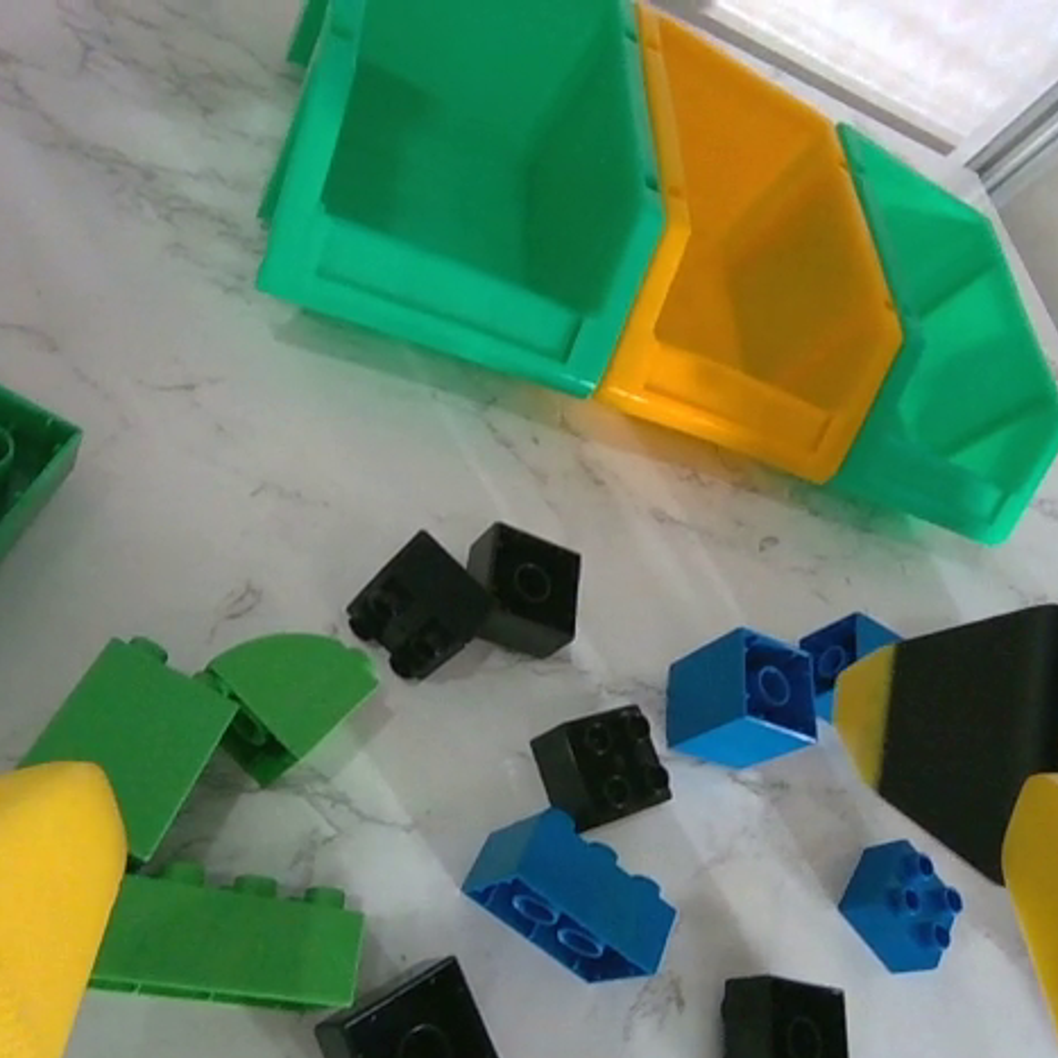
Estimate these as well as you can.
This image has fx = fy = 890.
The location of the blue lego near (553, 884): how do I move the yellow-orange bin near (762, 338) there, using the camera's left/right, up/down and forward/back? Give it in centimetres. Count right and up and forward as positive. -9.6, -18.0, -18.3
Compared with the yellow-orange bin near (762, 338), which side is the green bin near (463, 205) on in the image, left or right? left
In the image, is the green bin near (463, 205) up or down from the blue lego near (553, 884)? up
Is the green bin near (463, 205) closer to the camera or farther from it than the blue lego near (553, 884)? farther
